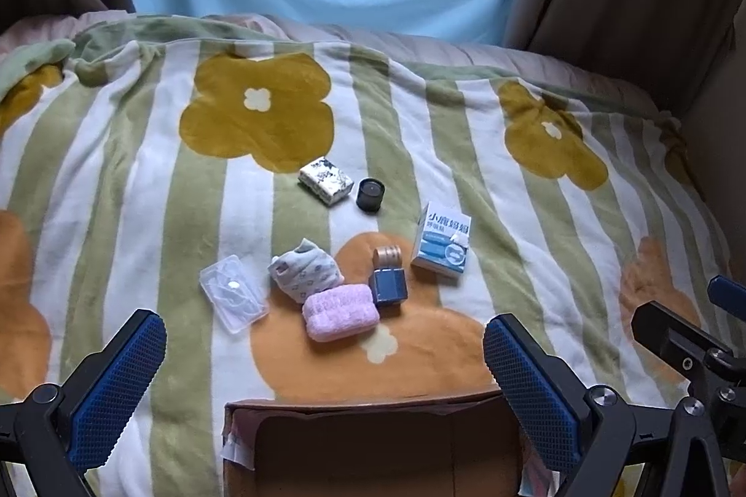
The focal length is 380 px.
In the image, does the cardboard box at <402, 490> appear up or down from the pink towel roll?
Answer: down
Based on the photo, is the pink towel roll narrow enough to grip with fingers that open to 3.6 centimeters?
Answer: no
